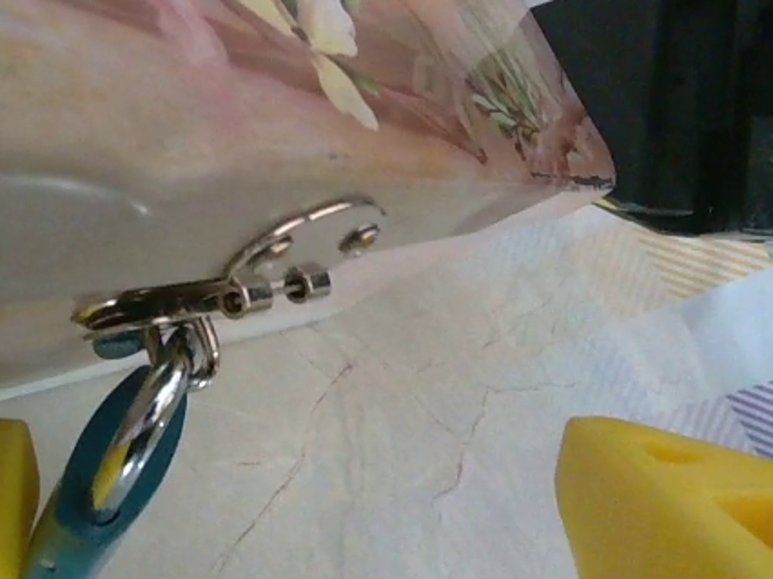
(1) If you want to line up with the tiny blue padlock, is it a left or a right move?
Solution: Left.
